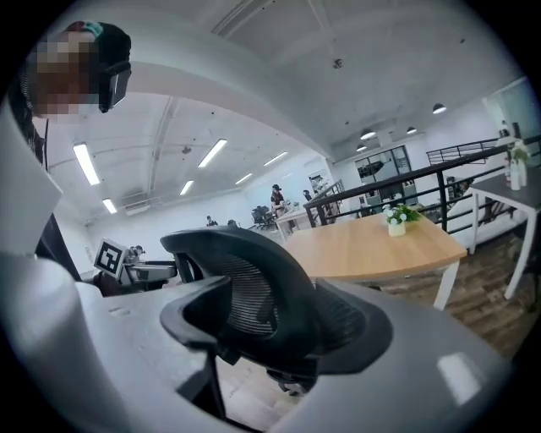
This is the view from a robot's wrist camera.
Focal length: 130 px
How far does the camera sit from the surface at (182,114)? The surface at (182,114) sits about 2484 mm away.
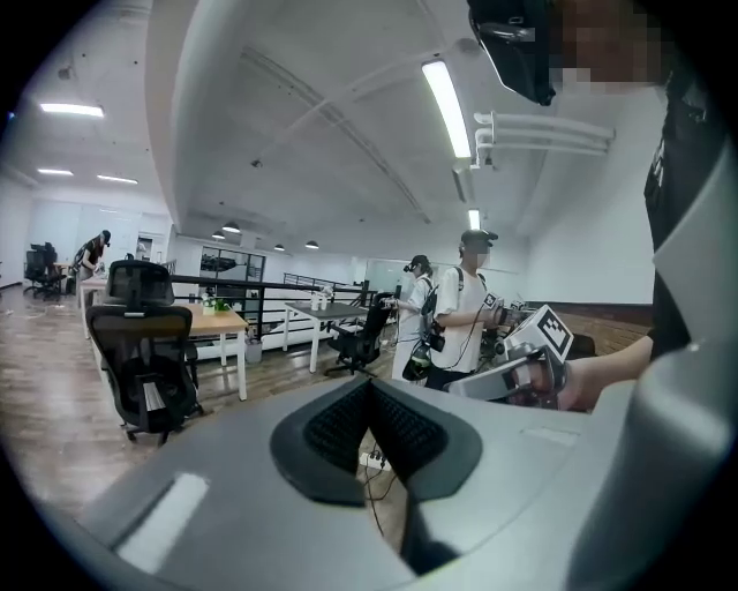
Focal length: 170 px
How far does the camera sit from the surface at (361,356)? The surface at (361,356) sits about 2399 mm away.
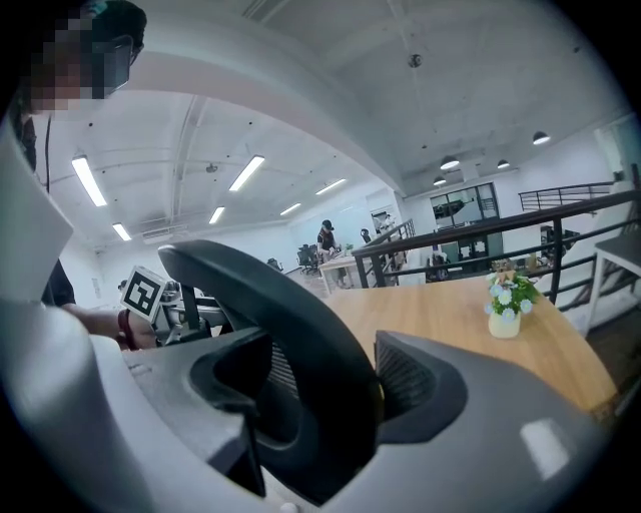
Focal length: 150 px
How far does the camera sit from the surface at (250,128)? The surface at (250,128) sits about 2833 mm away.
